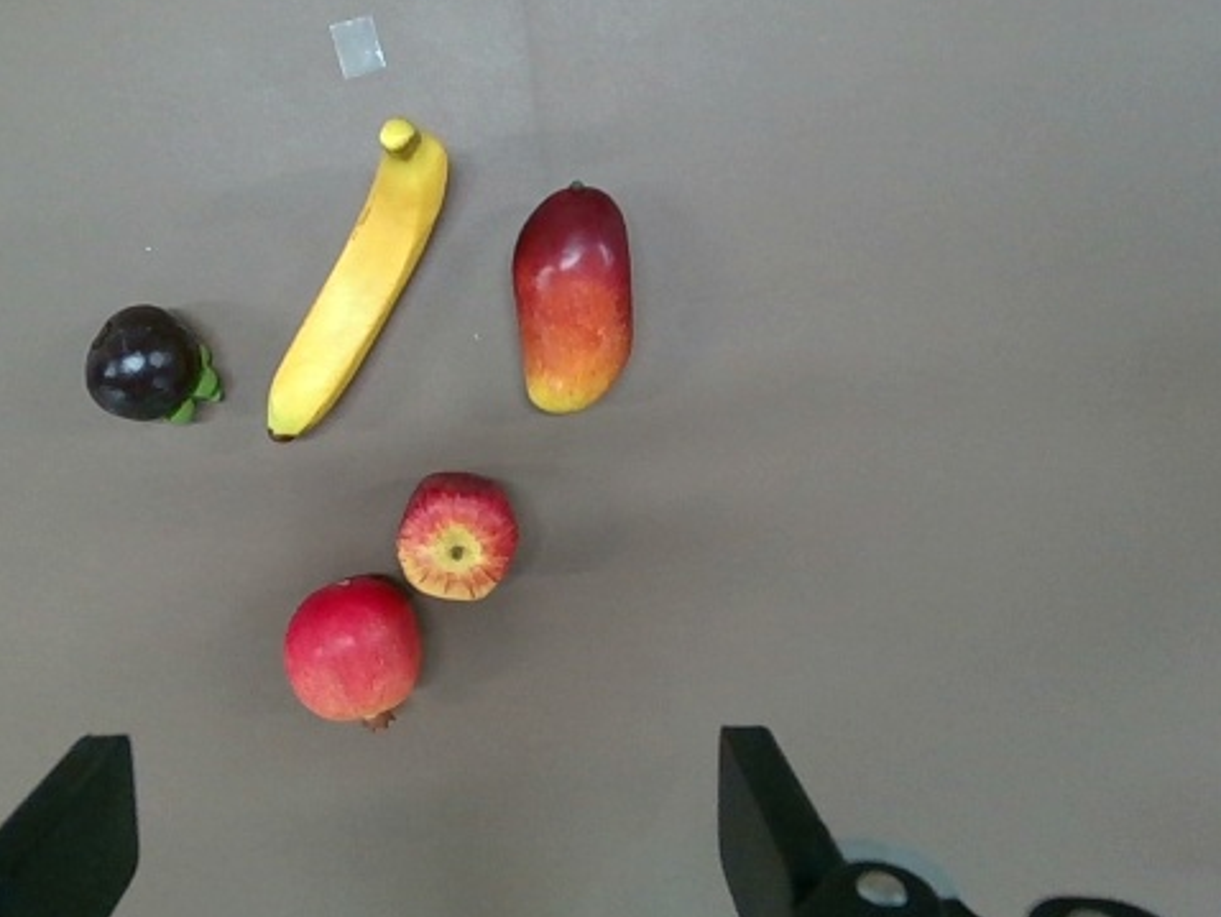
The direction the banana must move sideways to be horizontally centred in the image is right.
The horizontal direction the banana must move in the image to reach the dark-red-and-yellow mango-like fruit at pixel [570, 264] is right.
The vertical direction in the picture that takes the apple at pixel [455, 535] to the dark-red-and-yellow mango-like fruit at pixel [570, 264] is up.
